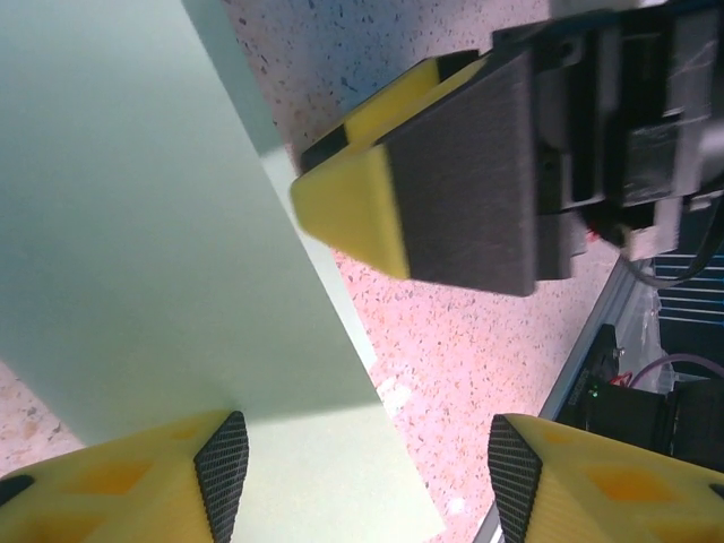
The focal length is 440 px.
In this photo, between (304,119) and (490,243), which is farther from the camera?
(304,119)

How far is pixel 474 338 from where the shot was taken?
27.6cm

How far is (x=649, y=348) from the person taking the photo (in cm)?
63.8

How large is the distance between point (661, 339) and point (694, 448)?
0.399 m

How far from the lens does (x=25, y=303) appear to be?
0.104 meters

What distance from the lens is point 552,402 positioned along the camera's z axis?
14.96 inches

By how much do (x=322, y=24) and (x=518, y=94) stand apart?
0.113 metres

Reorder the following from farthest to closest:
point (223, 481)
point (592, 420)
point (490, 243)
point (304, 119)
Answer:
point (592, 420) > point (304, 119) > point (490, 243) > point (223, 481)

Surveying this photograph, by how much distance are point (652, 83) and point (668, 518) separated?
9.0cm

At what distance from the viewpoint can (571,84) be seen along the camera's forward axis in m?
0.106

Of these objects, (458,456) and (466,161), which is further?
(458,456)

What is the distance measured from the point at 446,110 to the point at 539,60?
0.082ft

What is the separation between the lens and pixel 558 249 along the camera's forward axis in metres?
0.118

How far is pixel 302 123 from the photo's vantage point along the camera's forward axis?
0.171m

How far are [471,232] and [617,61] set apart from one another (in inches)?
1.94

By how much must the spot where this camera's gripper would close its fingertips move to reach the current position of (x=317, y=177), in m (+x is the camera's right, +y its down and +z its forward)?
(-0.013, -0.059, 0.024)

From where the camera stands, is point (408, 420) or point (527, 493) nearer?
point (527, 493)

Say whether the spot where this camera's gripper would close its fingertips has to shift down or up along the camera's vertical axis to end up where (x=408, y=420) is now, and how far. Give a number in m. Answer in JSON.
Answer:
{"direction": "down", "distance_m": 0.045}

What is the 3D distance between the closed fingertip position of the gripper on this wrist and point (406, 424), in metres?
0.147

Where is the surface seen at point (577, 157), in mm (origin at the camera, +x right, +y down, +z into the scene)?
(56, -29, 113)

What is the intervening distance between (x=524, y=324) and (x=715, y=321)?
46.8 cm

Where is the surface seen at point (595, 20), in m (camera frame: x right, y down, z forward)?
(0.051, -0.054, 0.095)

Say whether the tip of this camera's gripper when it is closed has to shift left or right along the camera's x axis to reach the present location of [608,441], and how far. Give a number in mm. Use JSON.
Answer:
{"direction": "right", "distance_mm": 40}

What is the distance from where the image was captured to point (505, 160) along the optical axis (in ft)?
0.327

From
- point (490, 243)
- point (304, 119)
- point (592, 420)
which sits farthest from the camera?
point (592, 420)

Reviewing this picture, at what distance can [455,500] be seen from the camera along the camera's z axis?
0.272 m

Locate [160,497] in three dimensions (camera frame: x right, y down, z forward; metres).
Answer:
(-0.027, 0.031, 0.059)
